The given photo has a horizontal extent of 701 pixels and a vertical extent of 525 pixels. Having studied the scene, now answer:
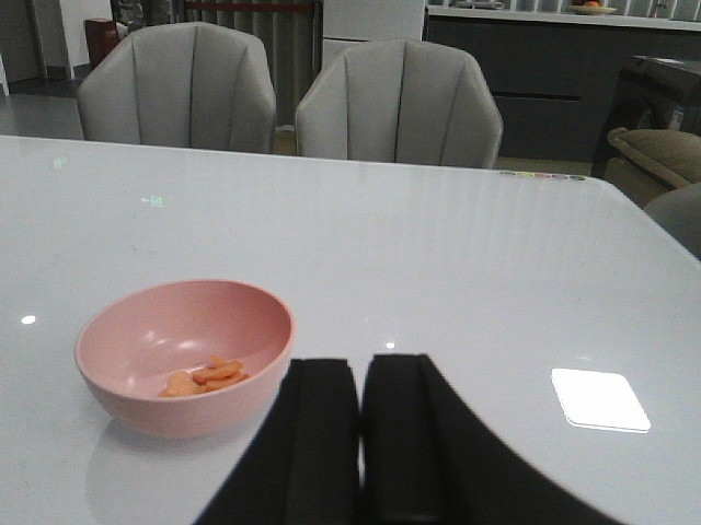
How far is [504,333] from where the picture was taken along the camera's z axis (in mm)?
467

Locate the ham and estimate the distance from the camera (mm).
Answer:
(205, 376), 359 mm

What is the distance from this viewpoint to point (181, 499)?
30.1 cm

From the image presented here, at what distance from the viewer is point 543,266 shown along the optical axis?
586mm

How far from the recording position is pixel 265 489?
0.254ft

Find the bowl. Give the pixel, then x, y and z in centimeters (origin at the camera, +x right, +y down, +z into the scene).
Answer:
(165, 410), at (-9.6, 8.6, 28.8)

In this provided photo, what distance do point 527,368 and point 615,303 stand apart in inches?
6.27

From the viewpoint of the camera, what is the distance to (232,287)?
0.399 metres

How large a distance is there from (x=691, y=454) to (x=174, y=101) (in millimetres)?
1327

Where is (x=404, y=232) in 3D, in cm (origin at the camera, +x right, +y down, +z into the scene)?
(6.9, -2.1, 64.9)

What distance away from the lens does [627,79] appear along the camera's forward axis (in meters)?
2.011

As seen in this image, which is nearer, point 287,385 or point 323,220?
point 287,385

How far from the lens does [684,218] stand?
2.314ft

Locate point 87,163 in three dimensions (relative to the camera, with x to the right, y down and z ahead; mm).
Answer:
(-397, -131, 827)

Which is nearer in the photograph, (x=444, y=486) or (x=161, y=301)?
(x=444, y=486)

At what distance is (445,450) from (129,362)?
12.35 inches

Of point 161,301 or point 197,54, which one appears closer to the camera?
point 161,301

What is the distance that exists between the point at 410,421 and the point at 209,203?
0.642 meters

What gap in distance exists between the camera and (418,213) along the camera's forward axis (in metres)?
0.706
